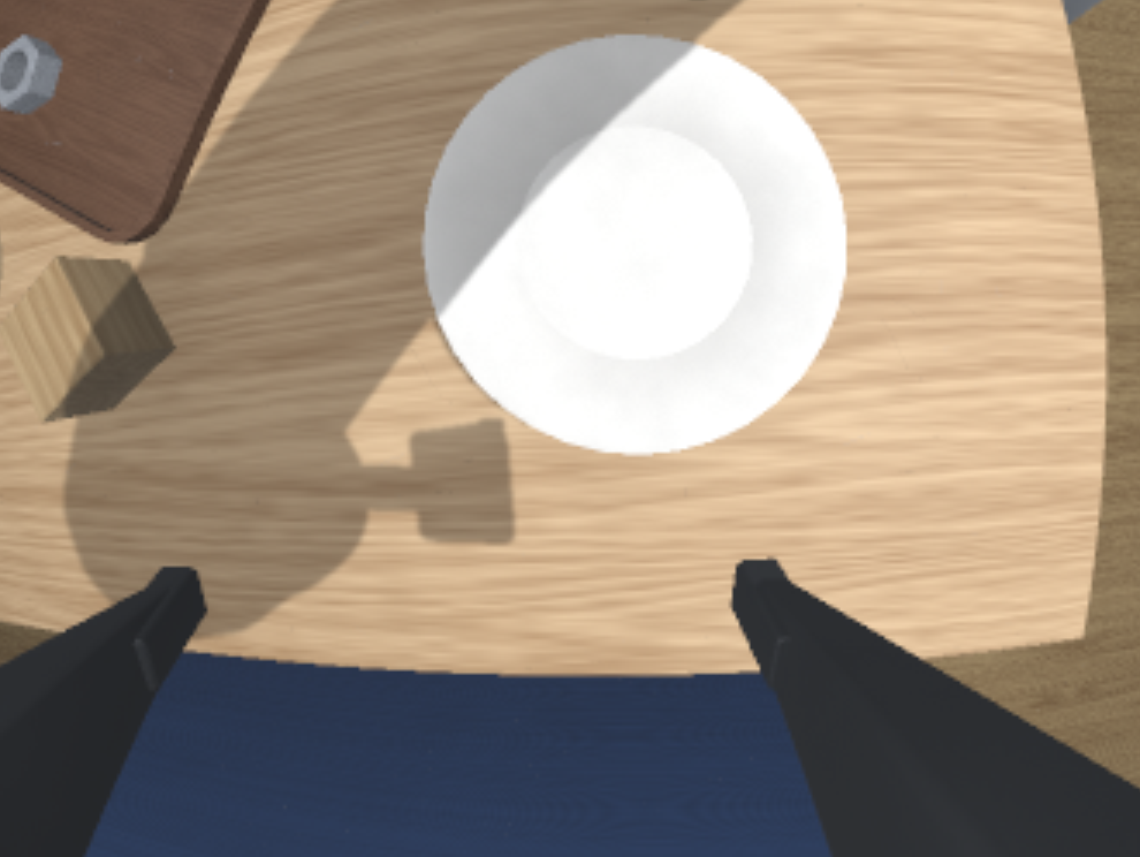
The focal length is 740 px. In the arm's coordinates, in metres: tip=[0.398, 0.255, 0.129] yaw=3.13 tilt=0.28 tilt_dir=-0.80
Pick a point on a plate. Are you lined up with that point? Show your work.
Plate: pixel (633, 243)
Spot straight below the gripper: (578, 434)
Offset right in the image ≈ 0.022 m
Offset up in the image ≈ 0.076 m
Image right, in the arm's axes = (cos(yaw), sin(yaw)) = (cos(3.13), sin(3.13)) = (-1.000, 0.012)
Image up, in the arm's axes = (-sin(yaw), cos(yaw)) = (-0.012, -1.000)
Move = offset right × image right + offset up × image up = 0.022 × (-1.000, 0.012) + 0.076 × (-0.012, -1.000) = (-0.023, -0.076) m
New position = tip + move = (0.398, 0.255) + (-0.023, -0.076) = (0.375, 0.179) m
Length of the move = √((-0.023)² + (-0.076)²) = 0.079 m
Lined up (within 0.02 m)? 0.079 ≥ 0.02, so no
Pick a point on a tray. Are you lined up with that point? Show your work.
Tray: pixel (119, 29)
Spot straight below the gripper: (578, 434)
Offset right in the image ≈ -0.240 m
Offset up in the image ≈ 0.217 m
Image right, in the arm's axes = (cos(yaw), sin(yaw)) = (cos(3.13), sin(3.13)) = (-1.000, 0.012)
Image up, in the arm's axes = (-sin(yaw), cos(yaw)) = (-0.012, -1.000)
Move = offset right × image right + offset up × image up = -0.240 × (-1.000, 0.012) + 0.217 × (-0.012, -1.000) = (0.237, -0.220) m
New position = tip + move = (0.398, 0.255) + (0.237, -0.220) = (0.635, 0.035) m
Length of the move = √(0.237² + (-0.220)²) = 0.323 m
Lined up (within 0.02 m)? 0.323 ≥ 0.02, so no
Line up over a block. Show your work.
Block: pixel (84, 336)
Spot straight below the gripper: (578, 434)
Offset right in the image ≈ -0.209 m
Offset up in the image ≈ 0.049 m
Image right, in the arm's axes = (cos(yaw), sin(yaw)) = (cos(3.13), sin(3.13)) = (-1.000, 0.012)
Image up, in the arm's axes = (-sin(yaw), cos(yaw)) = (-0.012, -1.000)
Move = offset right × image right + offset up × image up = -0.209 × (-1.000, 0.012) + 0.049 × (-0.012, -1.000) = (0.208, -0.052) m
New position = tip + move = (0.398, 0.255) + (0.208, -0.052) = (0.606, 0.203) m
Length of the move = √(0.208² + (-0.052)²) = 0.214 m
Lined up before moving (within 0.02 m)? 0.214 ≥ 0.02, so no
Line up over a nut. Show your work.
Nut: pixel (39, 74)
Spot straight below the gripper: (578, 434)
Offset right in the image ≈ -0.286 m
Offset up in the image ≈ 0.199 m
Image right, in the arm's axes = (cos(yaw), sin(yaw)) = (cos(3.13), sin(3.13)) = (-1.000, 0.012)
Image up, in the arm's axes = (-sin(yaw), cos(yaw)) = (-0.012, -1.000)
Move = offset right × image right + offset up × image up = -0.286 × (-1.000, 0.012) + 0.199 × (-0.012, -1.000) = (0.284, -0.202) m
New position = tip + move = (0.398, 0.255) + (0.284, -0.202) = (0.682, 0.053) m
Length of the move = √(0.284² + (-0.202)²) = 0.349 m
Lined up before moving (within 0.02 m)? 0.349 ≥ 0.02, so no
